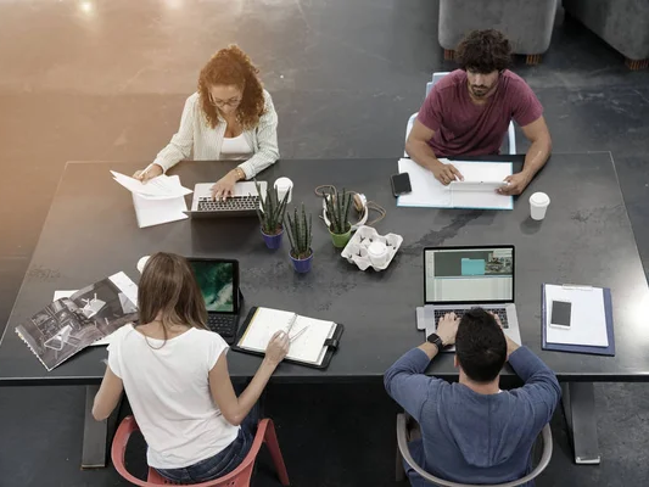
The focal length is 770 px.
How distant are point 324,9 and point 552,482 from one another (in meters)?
4.45

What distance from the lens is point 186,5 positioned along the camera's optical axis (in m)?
6.49

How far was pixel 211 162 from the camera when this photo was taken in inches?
136

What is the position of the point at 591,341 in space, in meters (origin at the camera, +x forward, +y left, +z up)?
(2.56, -0.89, -0.33)

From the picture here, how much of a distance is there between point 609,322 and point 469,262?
0.52 metres

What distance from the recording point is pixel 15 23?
6.39 metres

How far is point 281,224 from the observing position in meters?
3.04

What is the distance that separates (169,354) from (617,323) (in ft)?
4.95

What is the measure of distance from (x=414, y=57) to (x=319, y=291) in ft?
10.8

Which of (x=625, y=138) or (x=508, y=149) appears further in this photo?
(x=625, y=138)

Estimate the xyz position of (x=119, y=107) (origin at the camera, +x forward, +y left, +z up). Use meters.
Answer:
(5.36, 1.43, 0.95)

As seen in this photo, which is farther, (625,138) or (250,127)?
(625,138)

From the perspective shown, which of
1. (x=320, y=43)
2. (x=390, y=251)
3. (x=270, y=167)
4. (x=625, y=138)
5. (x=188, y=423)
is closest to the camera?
(x=188, y=423)

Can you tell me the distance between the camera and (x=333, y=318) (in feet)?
8.92

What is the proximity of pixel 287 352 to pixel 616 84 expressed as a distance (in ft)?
11.9

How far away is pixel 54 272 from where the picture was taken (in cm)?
299

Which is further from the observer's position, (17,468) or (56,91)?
(56,91)

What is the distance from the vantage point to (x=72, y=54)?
5.97 metres

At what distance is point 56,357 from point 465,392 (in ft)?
4.60

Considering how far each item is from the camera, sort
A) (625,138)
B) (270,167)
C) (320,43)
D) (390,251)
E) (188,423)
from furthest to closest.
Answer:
(320,43), (625,138), (270,167), (390,251), (188,423)

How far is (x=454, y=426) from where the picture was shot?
87.0 inches

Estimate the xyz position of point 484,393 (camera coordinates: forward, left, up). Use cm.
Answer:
(223, -47, -44)

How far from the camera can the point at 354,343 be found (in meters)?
2.63
